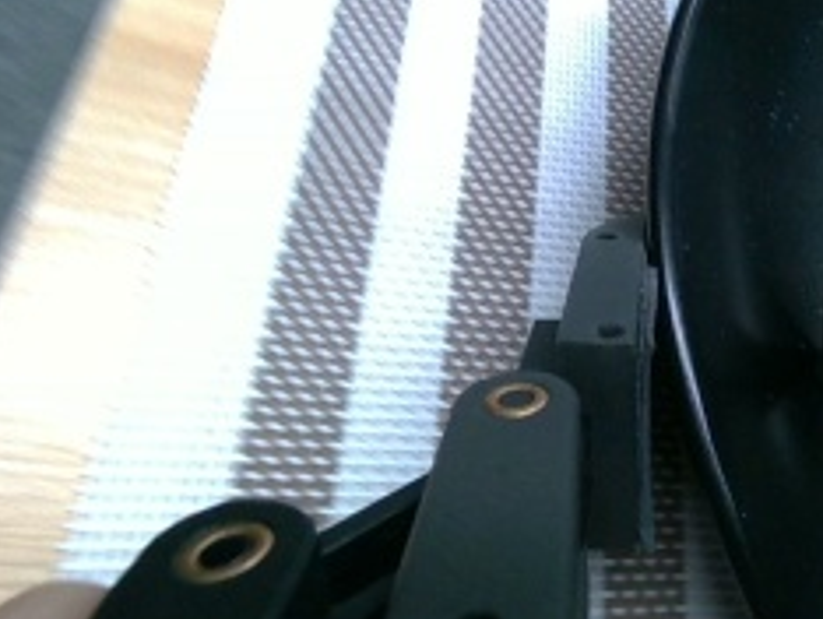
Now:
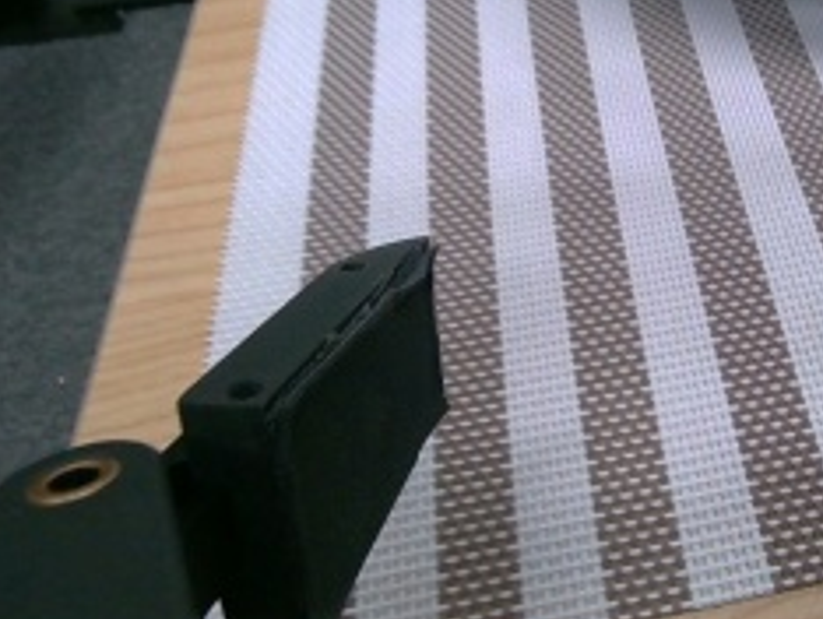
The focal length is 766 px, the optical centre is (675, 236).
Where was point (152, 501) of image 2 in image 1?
on the gripper
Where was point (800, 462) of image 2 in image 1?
out of view
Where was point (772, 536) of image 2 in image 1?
out of view
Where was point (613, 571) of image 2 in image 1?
out of view
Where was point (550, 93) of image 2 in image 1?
out of view
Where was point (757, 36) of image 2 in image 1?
out of view
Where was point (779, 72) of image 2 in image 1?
out of view
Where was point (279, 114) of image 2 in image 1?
out of view
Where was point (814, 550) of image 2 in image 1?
out of view
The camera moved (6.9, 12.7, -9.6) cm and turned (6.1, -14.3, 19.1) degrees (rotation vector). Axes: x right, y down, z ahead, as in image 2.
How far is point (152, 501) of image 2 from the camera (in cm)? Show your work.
Match in image 1: it moves with the camera, so can't triangulate
Depth ≈ 5.7 cm
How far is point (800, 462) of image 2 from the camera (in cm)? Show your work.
Match in image 1: out of view, so can't triangulate
Depth ≈ 11.2 cm
